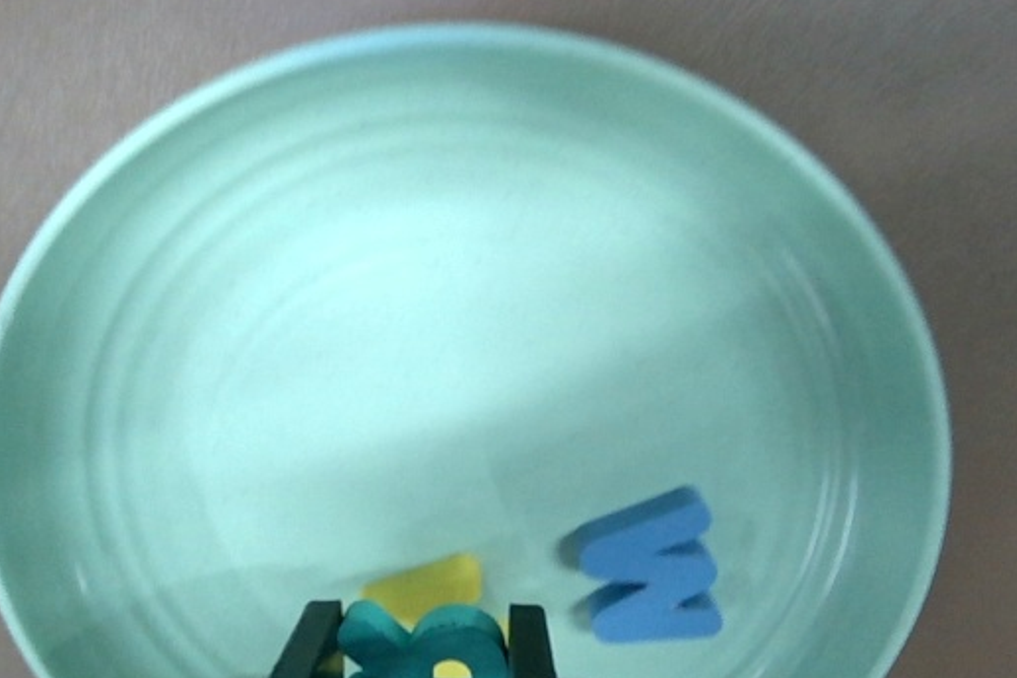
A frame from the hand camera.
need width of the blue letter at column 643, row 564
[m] 0.028 metres, roughly.
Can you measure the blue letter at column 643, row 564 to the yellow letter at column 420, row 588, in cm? Approximately 5.3 centimetres.
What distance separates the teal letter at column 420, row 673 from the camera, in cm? 14.8 centimetres from the camera.
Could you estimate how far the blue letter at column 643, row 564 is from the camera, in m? The depth is 0.177 metres.
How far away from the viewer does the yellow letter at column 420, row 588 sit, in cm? Close to 18.3 centimetres.
